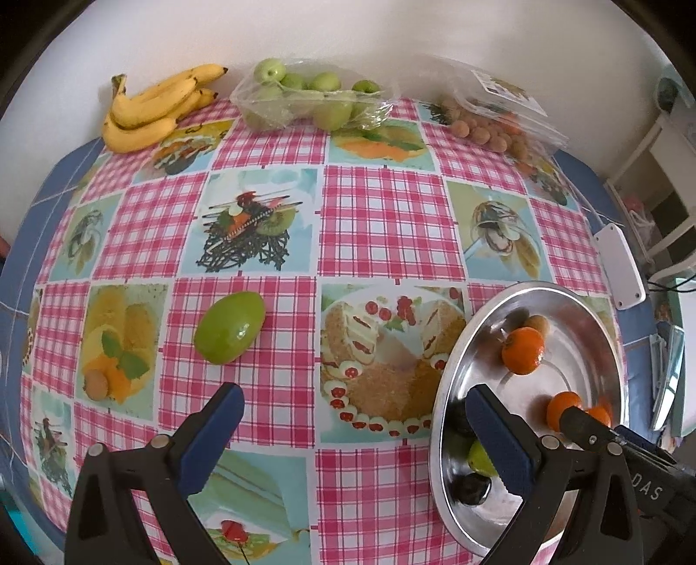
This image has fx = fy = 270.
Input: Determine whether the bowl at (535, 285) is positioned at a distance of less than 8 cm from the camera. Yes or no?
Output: no
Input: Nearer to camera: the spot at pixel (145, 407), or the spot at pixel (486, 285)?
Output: spot at pixel (145, 407)
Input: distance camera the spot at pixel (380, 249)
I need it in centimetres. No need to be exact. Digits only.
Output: 21
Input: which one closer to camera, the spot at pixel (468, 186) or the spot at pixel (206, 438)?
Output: spot at pixel (206, 438)
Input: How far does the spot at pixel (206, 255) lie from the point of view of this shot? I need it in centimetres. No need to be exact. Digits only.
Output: 20
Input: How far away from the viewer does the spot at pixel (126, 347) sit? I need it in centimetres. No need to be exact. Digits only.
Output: 16
